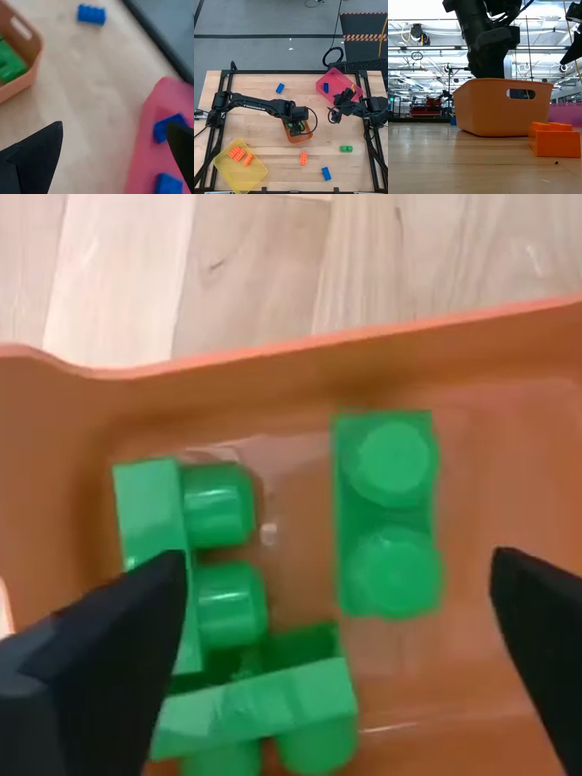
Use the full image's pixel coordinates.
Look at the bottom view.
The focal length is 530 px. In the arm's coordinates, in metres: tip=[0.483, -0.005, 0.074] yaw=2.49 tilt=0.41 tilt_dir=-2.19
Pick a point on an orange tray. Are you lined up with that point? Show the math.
Orange tray: at (15, 404)
Going straight down, the gripper lands at: (330, 563)
Error right in the image ≈ -0.075 m
Error up in the image ≈ 0.040 m
Image right, in the arm's axes = (cos(yaw), sin(yaw)) = (cos(2.49), sin(2.49)) = (-0.795, 0.606)
Image up, in the arm's axes = (-sin(yaw), cos(yaw)) = (-0.606, -0.795)
Move = error right · image right + error up · image up = -0.075 · (-0.795, 0.606) + 0.040 · (-0.606, -0.795) = (0.035, -0.077) m
New position = tip + move = (0.483, -0.005) + (0.035, -0.077) = (0.518, -0.082) m
Length of the move = √(0.035² + (-0.077)²) = 0.085 m
Lined up (within 0.02 m)? 0.085 ≥ 0.02, so no
